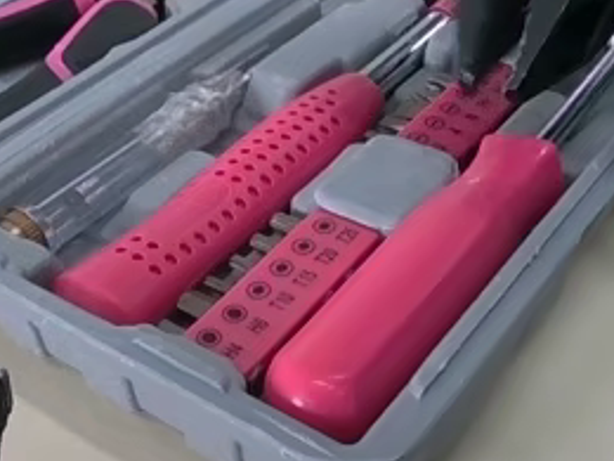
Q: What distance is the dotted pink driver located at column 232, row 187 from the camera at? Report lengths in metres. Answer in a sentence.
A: Relative to the camera, the dotted pink driver located at column 232, row 187 sits at a depth of 0.204 metres.
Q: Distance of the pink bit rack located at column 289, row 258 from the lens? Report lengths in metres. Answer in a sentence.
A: The pink bit rack located at column 289, row 258 sits 0.188 metres from the camera.
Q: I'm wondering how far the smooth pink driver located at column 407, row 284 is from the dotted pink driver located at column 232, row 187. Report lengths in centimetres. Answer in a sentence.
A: Going straight from the dotted pink driver located at column 232, row 187 to the smooth pink driver located at column 407, row 284 covers 4.9 centimetres.
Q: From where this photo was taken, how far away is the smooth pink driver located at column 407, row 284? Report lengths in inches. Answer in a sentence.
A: The distance from the camera to the smooth pink driver located at column 407, row 284 is 6.9 inches.
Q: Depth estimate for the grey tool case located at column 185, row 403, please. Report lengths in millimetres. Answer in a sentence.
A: Looking through the camera, the grey tool case located at column 185, row 403 is about 155 millimetres away.
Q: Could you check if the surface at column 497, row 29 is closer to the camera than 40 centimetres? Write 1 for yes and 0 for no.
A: 1
